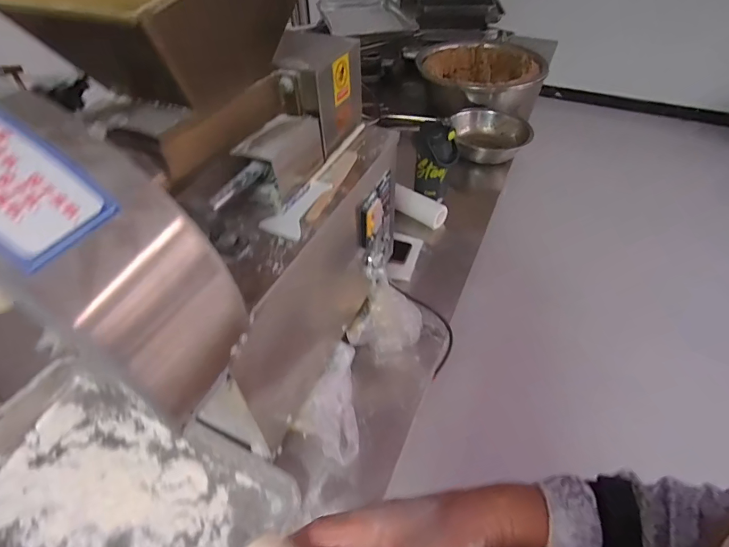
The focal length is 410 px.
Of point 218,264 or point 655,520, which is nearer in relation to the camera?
point 655,520

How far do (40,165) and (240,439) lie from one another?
1.668 feet

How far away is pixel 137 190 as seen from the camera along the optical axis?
33.1 cm

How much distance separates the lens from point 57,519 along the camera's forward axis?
615 millimetres

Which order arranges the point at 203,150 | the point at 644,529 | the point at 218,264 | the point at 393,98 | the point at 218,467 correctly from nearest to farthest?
the point at 644,529
the point at 218,264
the point at 203,150
the point at 218,467
the point at 393,98

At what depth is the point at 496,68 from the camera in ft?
5.72

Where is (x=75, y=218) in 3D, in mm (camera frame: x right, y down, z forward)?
(-213, -40, 300)

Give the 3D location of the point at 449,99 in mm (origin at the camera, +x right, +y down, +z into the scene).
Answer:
(319, -655, 1531)

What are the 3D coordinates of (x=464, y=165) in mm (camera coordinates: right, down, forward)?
(341, -370, 1390)

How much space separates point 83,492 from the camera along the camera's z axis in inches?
25.19

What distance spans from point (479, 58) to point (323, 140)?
1.43 metres

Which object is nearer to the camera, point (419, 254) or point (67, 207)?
point (67, 207)

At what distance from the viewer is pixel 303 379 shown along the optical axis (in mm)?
722

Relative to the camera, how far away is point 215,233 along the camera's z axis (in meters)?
0.51

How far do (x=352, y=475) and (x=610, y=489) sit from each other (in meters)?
0.48

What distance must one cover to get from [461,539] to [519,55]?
184.5 centimetres

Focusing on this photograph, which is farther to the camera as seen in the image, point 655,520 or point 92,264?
point 92,264

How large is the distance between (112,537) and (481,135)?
1.49m

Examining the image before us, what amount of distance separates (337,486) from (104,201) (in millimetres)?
566

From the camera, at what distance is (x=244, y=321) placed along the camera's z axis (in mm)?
432

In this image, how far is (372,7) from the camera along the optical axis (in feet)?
6.72

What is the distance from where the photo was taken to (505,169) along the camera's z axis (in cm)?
139.6

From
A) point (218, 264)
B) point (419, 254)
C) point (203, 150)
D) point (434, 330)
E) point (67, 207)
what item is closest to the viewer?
point (67, 207)
